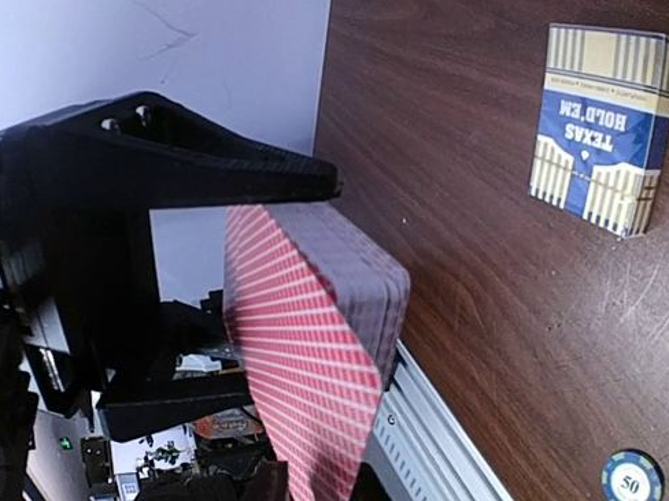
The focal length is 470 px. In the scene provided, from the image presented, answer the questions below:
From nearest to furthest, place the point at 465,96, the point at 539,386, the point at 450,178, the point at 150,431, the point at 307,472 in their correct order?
the point at 307,472 < the point at 150,431 < the point at 539,386 < the point at 465,96 < the point at 450,178

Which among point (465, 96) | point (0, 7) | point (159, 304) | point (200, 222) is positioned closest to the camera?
point (159, 304)

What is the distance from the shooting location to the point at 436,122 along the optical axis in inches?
12.91

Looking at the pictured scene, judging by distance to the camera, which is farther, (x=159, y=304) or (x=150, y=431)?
(x=159, y=304)

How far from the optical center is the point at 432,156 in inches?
13.35

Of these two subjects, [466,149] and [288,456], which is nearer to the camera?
[288,456]

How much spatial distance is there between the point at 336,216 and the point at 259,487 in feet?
0.214

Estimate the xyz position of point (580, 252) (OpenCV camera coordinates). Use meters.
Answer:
(0.133, 0.002, 0.227)

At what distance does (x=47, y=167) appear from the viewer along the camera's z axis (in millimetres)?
100

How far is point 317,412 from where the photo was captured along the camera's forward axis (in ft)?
0.306

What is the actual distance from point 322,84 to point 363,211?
0.158 m

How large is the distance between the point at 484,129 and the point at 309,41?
1.032 ft

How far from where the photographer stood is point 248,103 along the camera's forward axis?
54.3 centimetres

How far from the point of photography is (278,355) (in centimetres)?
11.4

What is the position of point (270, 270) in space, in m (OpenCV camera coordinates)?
(-0.016, 0.005, 0.115)

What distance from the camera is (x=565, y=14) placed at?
0.677ft

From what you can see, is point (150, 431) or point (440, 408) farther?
point (440, 408)

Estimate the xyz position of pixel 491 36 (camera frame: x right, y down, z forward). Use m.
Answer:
(0.100, -0.133, 0.260)

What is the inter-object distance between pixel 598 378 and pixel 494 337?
0.088 m

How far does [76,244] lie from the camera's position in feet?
0.394

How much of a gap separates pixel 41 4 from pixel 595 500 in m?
0.644

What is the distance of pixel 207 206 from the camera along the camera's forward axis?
0.113m

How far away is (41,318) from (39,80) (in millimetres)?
453
